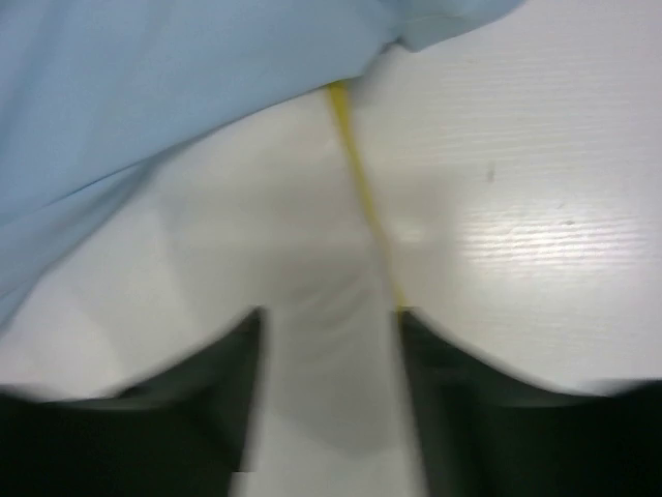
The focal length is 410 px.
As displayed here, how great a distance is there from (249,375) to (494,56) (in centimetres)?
25.3

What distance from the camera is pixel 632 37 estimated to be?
241mm

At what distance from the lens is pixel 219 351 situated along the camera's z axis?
0.330ft

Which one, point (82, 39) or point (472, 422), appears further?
point (82, 39)

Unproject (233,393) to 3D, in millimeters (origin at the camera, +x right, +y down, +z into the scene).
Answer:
(-24, 33, 93)

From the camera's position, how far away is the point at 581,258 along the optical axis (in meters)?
0.251

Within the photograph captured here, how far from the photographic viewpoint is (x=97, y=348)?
0.236 meters

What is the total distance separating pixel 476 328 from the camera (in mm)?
266

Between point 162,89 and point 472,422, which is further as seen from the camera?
point 162,89

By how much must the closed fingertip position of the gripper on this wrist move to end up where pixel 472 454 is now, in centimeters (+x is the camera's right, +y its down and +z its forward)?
(2.3, 0.7, -8.7)

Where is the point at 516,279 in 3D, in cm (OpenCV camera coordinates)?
(11.6, 1.8, 26.1)

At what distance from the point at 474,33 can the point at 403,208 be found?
0.121 metres

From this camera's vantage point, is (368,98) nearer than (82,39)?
No

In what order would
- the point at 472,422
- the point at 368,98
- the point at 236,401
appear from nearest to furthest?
the point at 472,422
the point at 236,401
the point at 368,98

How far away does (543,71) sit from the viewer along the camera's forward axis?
0.831ft

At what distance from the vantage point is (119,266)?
0.764 feet

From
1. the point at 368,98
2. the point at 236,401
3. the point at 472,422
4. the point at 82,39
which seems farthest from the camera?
the point at 368,98

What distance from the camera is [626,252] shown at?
245 mm

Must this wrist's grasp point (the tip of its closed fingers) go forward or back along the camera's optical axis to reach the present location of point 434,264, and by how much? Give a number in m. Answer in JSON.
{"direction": "forward", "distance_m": 0.121}

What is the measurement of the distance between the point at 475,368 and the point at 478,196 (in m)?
0.197

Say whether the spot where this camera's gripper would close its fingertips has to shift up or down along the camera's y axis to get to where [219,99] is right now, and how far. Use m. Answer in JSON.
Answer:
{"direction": "up", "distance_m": 0.104}

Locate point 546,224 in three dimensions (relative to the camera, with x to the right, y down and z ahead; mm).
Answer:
(133, -17, 256)

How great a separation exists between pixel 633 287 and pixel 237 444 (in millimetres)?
256

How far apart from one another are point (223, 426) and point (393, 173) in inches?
8.72

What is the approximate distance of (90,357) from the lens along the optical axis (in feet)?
0.778

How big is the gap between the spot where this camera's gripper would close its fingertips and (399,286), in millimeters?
132

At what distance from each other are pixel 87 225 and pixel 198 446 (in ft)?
0.673
